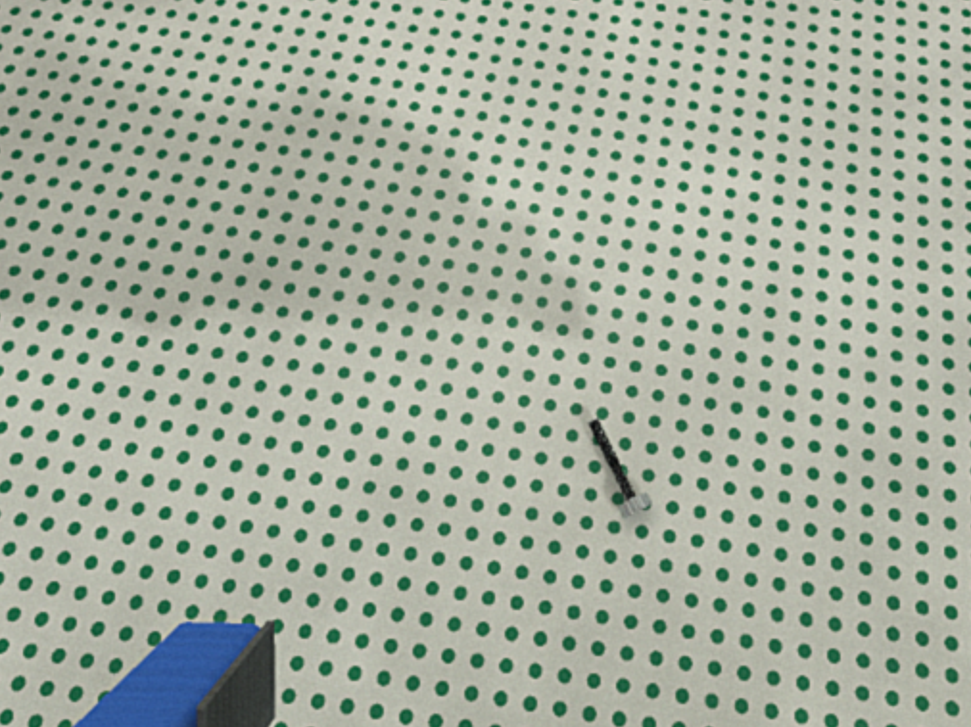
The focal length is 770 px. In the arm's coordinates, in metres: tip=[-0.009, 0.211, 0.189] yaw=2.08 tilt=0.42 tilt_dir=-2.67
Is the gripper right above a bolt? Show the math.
Bolt: pixel (616, 469)
Where the gripper would land: (607, 622)
Offset right in the image ~ 0.002 m
Offset up in the image ~ 0.041 m
Image right, in the arm's axes = (cos(yaw), sin(yaw)) = (cos(2.08), sin(2.08)) = (-0.487, 0.873)
Image up, in the arm's axes = (-sin(yaw), cos(yaw)) = (-0.873, -0.487)
Move = offset right * image right + offset up * image up = 0.002 * (-0.487, 0.873) + 0.041 * (-0.873, -0.487) = (-0.037, -0.018) m
Goal = tip + move = (-0.009, 0.211) + (-0.037, -0.018) = (-0.046, 0.193) m
Length of the move = sqrt((-0.037)**2 + (-0.018)**2) = 0.041 m
Lined up (within 0.02 m)? 0.041 >= 0.02, so no
